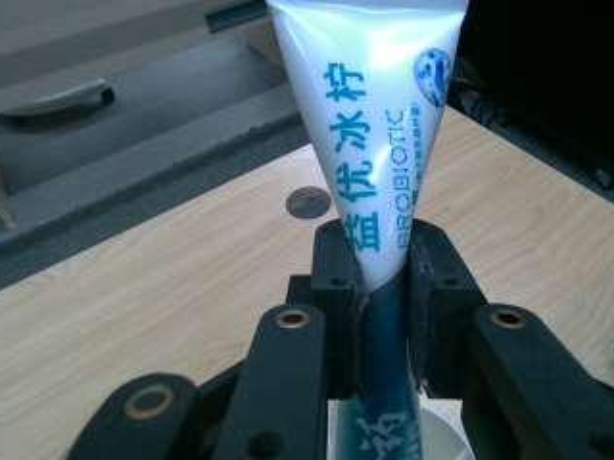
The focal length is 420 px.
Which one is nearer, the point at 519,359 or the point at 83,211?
the point at 519,359

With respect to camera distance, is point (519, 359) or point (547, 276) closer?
point (519, 359)

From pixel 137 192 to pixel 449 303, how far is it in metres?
1.470

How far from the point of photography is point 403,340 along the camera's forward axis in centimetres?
9.2

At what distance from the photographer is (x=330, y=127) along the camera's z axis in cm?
8.2

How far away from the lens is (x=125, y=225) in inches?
52.28

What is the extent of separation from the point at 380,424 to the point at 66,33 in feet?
4.513

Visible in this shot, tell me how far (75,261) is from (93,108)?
1.602m

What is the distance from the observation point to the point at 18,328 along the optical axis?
385 mm

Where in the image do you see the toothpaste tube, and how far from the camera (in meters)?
(363, 144), 0.081 meters

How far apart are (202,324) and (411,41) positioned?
334mm

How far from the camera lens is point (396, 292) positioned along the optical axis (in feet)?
0.298

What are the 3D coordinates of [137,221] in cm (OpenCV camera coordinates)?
(-52.7, -2.7, 133.4)

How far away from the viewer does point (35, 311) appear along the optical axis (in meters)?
0.395

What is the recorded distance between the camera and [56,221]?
4.489 ft

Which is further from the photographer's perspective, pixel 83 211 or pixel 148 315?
pixel 83 211

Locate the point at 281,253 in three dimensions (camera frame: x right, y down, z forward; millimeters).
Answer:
(-24, 23, 409)

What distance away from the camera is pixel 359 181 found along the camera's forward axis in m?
0.084
